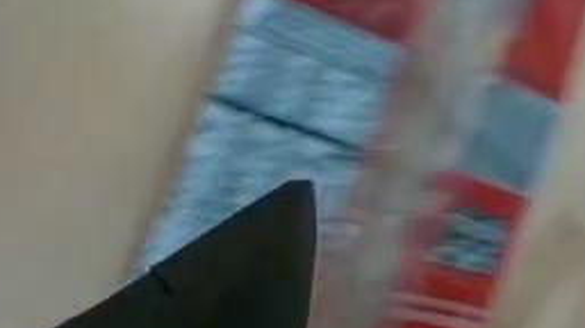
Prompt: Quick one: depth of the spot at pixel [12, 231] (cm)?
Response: 16.0 cm

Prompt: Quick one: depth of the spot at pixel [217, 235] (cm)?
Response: 8.8 cm

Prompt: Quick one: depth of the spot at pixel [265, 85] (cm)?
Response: 16.5 cm

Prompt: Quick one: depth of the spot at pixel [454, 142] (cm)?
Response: 19.0 cm

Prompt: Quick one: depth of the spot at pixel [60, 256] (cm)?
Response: 16.7 cm

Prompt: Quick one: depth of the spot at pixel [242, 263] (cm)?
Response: 7.9 cm

